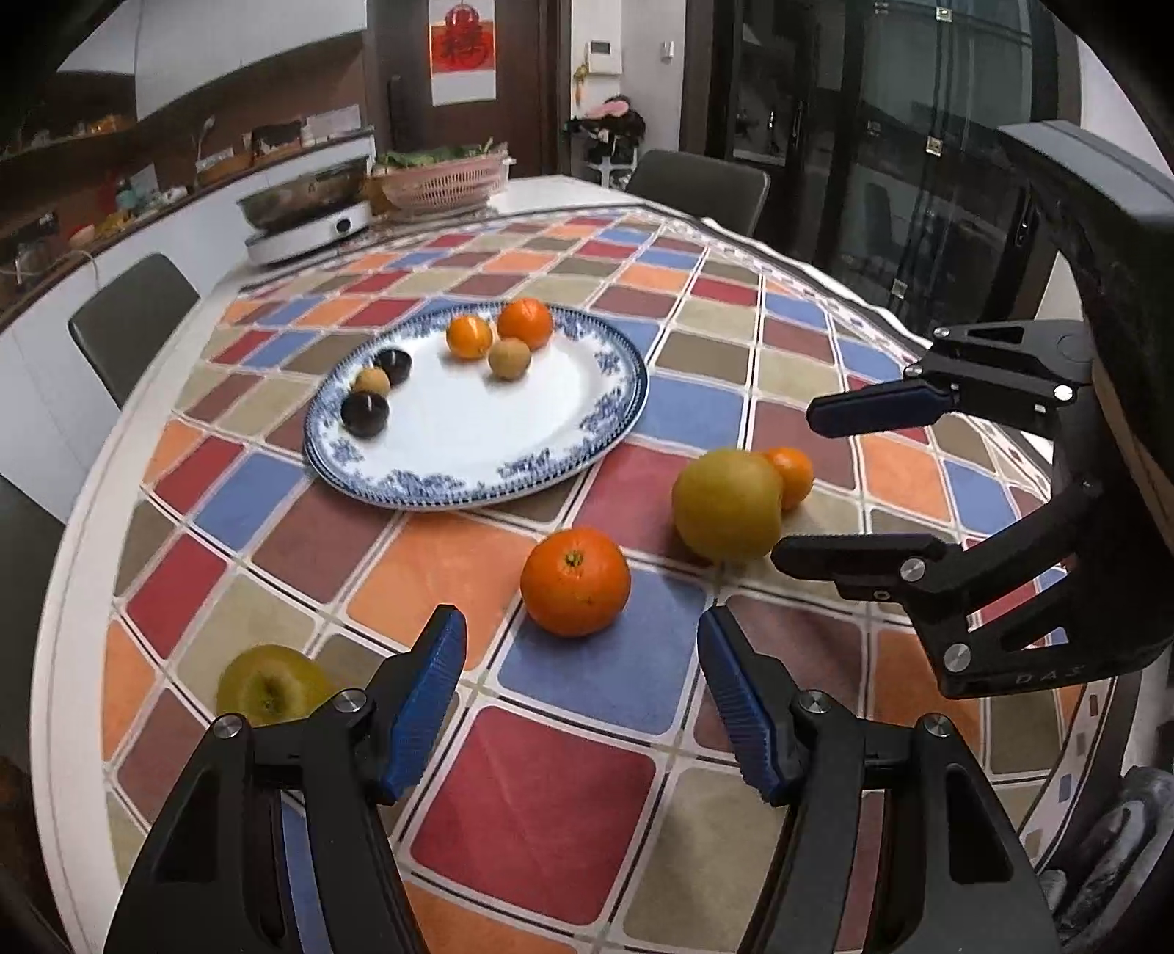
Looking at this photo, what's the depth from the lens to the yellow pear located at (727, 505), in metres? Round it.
Approx. 0.16 m.
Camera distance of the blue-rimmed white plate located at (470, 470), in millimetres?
Approx. 217 mm.
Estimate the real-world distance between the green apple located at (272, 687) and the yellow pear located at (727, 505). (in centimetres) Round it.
Approx. 17 cm.
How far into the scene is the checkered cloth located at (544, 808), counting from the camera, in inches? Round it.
Approx. 5 in.
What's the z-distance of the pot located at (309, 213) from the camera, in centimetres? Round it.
Approx. 53 cm.
